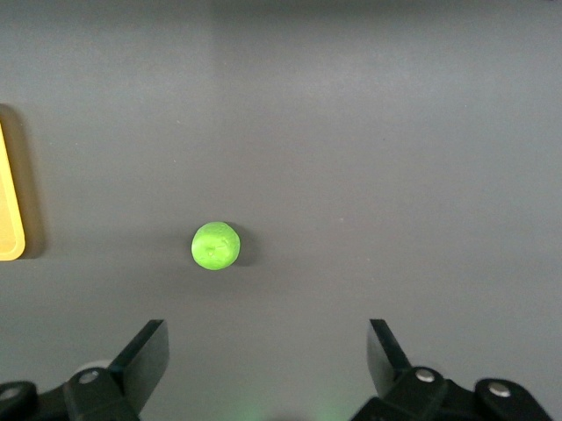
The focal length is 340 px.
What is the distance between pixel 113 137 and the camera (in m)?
0.553

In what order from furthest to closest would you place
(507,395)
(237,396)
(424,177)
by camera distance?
(237,396), (424,177), (507,395)

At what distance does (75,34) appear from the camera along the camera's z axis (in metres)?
0.520

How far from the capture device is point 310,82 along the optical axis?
0.526 m

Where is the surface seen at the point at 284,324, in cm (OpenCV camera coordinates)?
(0.1, 20.7, 62.0)

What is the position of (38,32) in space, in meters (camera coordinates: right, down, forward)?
(-0.379, -0.277, 0.521)

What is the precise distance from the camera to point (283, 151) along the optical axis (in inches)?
21.68

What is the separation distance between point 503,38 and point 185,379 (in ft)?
2.610

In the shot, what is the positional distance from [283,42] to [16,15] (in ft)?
1.343

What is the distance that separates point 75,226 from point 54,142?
0.145 m

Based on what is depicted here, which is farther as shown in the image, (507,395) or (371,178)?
(371,178)

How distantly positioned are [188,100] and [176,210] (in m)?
0.181

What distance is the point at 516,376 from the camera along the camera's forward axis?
0.631m

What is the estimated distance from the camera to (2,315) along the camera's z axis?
0.631 meters

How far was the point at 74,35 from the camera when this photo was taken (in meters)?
0.520

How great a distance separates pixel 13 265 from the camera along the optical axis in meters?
0.608

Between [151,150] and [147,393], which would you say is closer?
[147,393]

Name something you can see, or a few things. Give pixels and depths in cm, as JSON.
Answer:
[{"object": "apple", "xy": [215, 246], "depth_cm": 51.8}]
